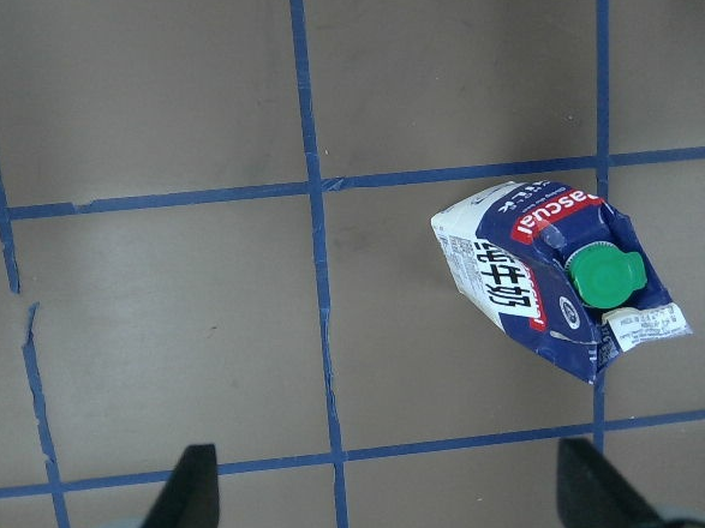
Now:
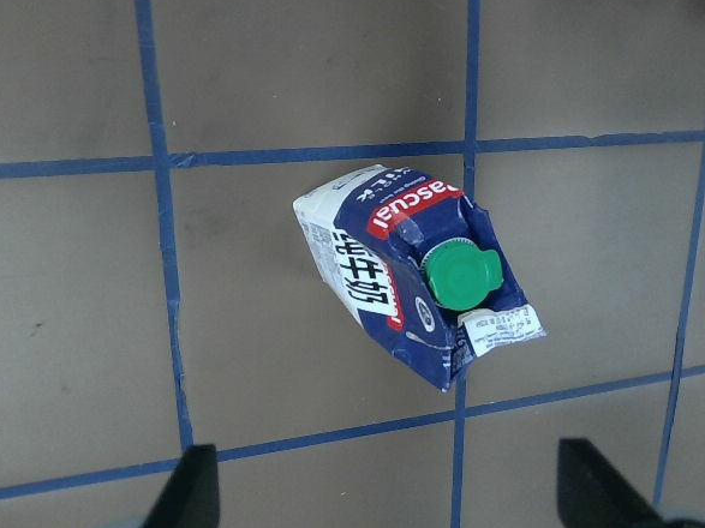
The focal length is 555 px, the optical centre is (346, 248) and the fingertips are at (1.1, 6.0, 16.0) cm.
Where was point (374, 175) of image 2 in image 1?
[513, 189]
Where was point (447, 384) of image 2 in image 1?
[593, 377]
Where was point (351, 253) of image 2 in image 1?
[493, 261]
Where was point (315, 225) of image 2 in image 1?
[455, 237]
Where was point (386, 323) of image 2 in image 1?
[528, 325]
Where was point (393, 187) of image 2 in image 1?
[534, 198]
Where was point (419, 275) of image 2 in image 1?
[564, 275]
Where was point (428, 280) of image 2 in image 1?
[573, 280]
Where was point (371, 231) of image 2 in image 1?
[515, 237]
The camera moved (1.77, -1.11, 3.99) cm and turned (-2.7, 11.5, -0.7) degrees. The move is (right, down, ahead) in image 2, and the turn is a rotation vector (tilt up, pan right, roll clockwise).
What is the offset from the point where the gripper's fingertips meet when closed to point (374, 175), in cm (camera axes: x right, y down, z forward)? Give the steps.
Match in image 1: (513, 189)
Lens distortion: small
Corrected for the turn = (513, 189) rotated by (2.7, -11.5, 0.7) degrees = (398, 166)
Disparity in x = 398 - 374 = 24 px
Pixels from centre = 398 - 346 = 52 px
Depth = (focal length · move right - pixels from centre · move ahead) / disparity = (555 · 1.77 - 52 · 3.99) / 24 = (982.35 - 207.48) / 24 = 774.87 / 24 = 32.3 cm
Right of the camera = (x - centre x) · depth / focal length = (374 - 346) · 32.3 / 555 = 1.6 cm
Down from the camera = (y - centre y) · depth / focal length = (175 - 248) · 32.3 / 555 = -4.2 cm
Offset = (right, down, depth) - fingertips = (1.6, -4.2, 32.3) - (1.1, 6.0, 16.0) = (0.5, -10.2, 16.3) cm
Between the fingers? no
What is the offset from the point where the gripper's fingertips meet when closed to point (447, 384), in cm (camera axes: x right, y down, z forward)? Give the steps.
Match in image 1: (593, 377)
Lens distortion: small
Corrected for the turn = (593, 377) rotated by (2.7, -11.5, 0.7) degrees = (466, 344)
Disparity in y = 344 - 384 = -40 px
Pixels from centre = 344 - 248 = 96 px
Depth = (focal length · move down - pixels from centre · move ahead) / disparity = (555 · (-1.11) - 96 · 3.99) / (-40) = (-616.05 - 383.04) / (-40) = -999.09 / (-40) = 25.0 cm
Right of the camera = (x - centre x) · depth / focal length = (447 - 346) · 25.0 / 555 = 4.5 cm
Down from the camera = (y - centre y) · depth / focal length = (384 - 248) · 25.0 / 555 = 6.1 cm
Offset = (right, down, depth) - fingertips = (4.5, 6.1, 25.0) - (1.1, 6.0, 16.0) = (3.4, 0.1, 9.0) cm
Between the fingers? no
